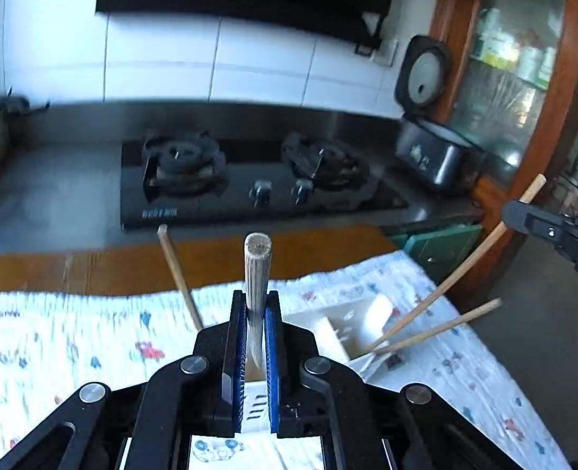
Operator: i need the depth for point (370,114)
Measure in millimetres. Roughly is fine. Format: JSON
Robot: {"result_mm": 1211}
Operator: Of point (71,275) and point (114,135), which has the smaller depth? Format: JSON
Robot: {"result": "point (71,275)"}
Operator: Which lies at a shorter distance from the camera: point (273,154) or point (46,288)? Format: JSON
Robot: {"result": "point (46,288)"}
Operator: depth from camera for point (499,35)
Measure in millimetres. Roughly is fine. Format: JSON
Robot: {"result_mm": 871}
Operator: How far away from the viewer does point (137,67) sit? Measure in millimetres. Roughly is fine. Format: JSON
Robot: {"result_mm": 778}
